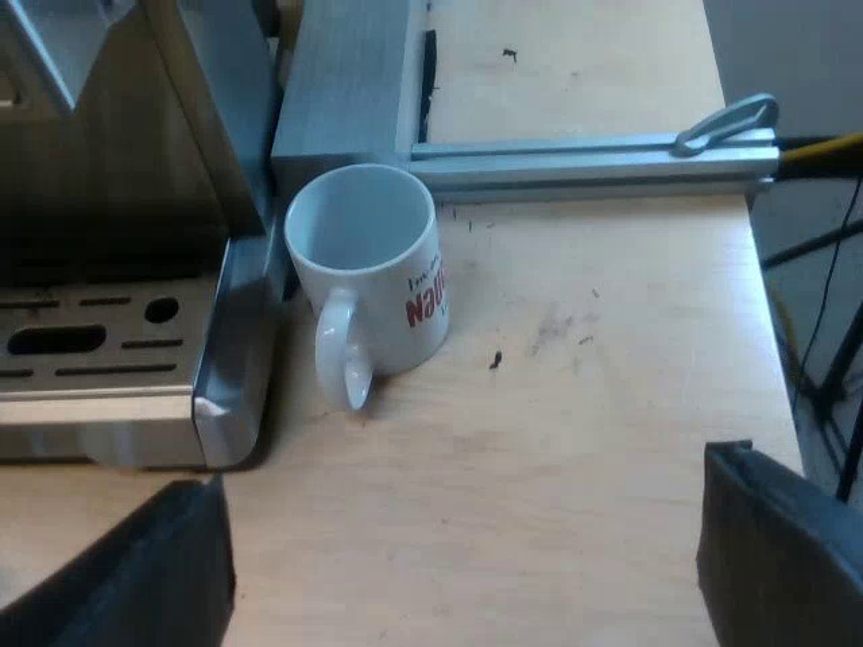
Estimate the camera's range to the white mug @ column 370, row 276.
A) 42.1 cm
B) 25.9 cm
A
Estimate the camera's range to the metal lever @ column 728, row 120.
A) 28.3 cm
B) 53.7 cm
B
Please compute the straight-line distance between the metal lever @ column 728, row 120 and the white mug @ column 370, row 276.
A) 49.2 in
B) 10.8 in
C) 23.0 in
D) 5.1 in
B
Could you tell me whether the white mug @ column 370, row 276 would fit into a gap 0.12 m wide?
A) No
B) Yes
B
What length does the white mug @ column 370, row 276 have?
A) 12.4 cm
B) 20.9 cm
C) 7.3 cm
A
